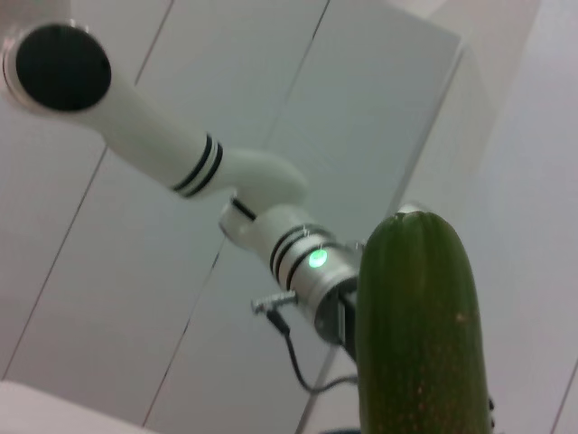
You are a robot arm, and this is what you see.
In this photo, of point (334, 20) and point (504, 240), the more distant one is point (334, 20).
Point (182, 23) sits 1.20 m from the camera.
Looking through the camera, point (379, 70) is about 1.24 m away.
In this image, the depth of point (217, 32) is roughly 1.20 m.
